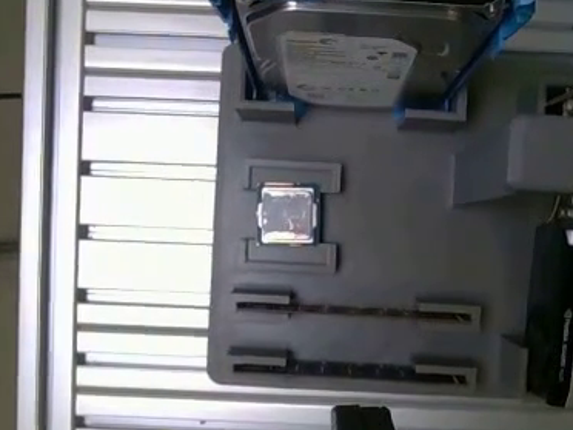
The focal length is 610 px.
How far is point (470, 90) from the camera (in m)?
0.366
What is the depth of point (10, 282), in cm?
115.6
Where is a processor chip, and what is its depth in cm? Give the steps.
Location: (288, 210)
Opposite edges: (256, 214), (318, 214)
Apparent size = 318 − 256 = 62 px
Physical size ≈ 3.6 cm
Depth = focal length × physical size ÷ apparent size = 610 × 3.6 ÷ 62 = 35.4 cm
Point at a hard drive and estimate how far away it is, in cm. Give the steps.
Location: (356, 33)
Opposite edges: (223, 16), (503, 40)
Apparent size = √((503 − 223)² + (40 − 16)²) = 281 px
Physical size ≈ 11.1 cm
Depth = focal length × physical size ÷ apparent size = 610 × 11.1 ÷ 281 = 24.1 cm
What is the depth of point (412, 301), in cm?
36.8
